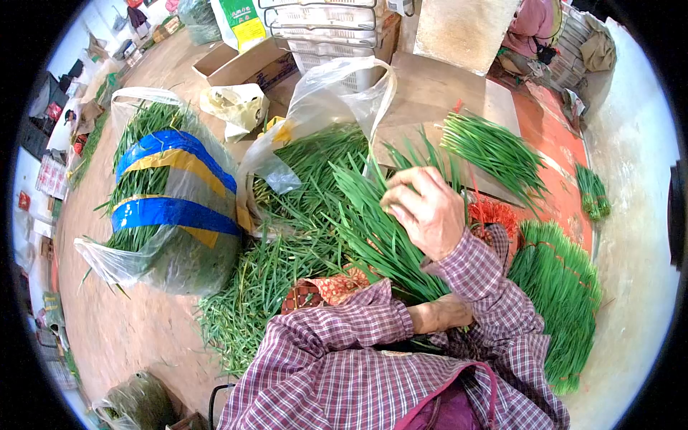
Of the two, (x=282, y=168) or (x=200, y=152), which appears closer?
(x=200, y=152)

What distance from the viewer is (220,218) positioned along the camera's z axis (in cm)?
56.7

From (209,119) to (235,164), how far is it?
2.074ft

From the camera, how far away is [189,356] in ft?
2.190

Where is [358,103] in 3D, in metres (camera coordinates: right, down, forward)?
(0.023, -0.287, 0.510)

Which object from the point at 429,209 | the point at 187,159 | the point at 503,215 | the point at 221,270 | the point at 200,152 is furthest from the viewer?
the point at 503,215

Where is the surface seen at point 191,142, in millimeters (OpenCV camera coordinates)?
(-392, -184, 420)

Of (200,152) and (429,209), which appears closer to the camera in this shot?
(429,209)

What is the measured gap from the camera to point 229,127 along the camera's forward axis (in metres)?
0.913

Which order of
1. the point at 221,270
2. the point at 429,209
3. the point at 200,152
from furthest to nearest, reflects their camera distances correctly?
1. the point at 221,270
2. the point at 200,152
3. the point at 429,209

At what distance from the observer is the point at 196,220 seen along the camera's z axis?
0.435 m

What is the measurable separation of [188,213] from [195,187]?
6.9cm

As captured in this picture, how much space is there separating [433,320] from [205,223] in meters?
0.554

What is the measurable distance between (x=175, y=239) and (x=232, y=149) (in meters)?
0.777

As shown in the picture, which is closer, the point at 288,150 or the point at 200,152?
the point at 200,152

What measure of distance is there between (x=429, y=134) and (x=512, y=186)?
0.830 feet

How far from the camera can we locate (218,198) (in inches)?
22.04

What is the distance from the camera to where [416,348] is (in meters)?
0.321

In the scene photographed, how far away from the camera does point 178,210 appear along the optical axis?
1.240 feet

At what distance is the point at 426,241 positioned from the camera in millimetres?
247

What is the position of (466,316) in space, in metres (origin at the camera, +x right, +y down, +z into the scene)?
(0.207, 0.178, 0.322)

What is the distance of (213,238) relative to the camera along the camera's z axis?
52.1 centimetres

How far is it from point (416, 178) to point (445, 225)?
0.204 ft
